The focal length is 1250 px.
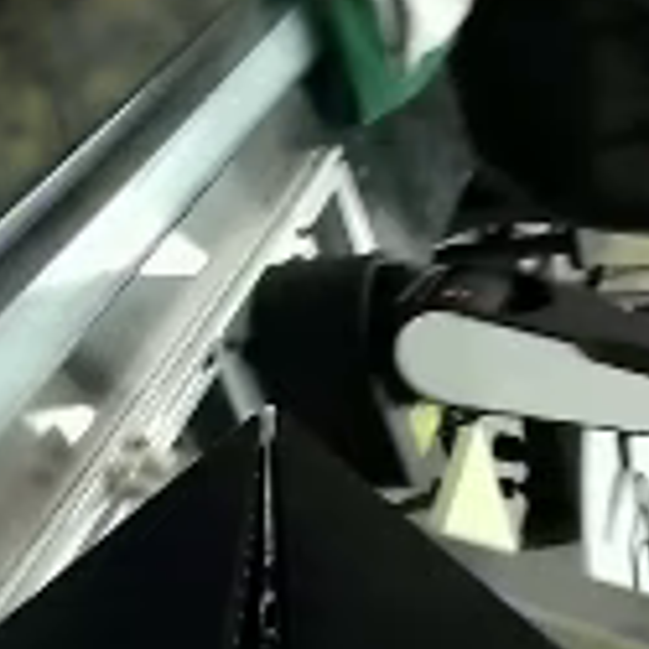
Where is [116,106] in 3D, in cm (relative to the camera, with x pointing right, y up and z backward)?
(-10.9, 11.5, -64.9)

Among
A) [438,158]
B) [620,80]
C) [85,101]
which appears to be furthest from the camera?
[620,80]

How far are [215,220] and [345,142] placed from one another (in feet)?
0.73

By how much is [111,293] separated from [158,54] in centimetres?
16.1

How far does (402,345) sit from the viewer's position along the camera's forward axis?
2.156ft

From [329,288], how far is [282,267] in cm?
4.8

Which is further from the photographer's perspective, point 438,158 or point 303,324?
point 438,158

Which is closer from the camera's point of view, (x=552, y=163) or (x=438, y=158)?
(x=438, y=158)

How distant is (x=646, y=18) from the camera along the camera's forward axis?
151.2 centimetres

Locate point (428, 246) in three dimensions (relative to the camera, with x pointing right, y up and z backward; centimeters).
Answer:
(8.9, 6.7, -107.2)

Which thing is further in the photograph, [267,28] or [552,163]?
[552,163]

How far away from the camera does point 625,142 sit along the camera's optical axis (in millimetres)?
1563

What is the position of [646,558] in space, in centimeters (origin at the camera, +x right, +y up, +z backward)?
(44.2, -32.1, -175.7)

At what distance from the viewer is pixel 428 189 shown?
1.09 m

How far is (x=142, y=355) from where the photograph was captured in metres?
0.63

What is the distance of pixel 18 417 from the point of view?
0.53m

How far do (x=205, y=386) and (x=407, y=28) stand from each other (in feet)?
1.24

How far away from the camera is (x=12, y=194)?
56.2 cm

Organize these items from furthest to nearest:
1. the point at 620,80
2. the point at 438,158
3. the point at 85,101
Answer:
the point at 620,80 → the point at 438,158 → the point at 85,101

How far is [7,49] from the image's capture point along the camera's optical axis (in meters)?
0.57

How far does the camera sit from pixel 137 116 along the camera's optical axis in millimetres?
665

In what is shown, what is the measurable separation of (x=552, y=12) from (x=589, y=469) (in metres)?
0.57

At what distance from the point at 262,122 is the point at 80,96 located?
0.640 ft
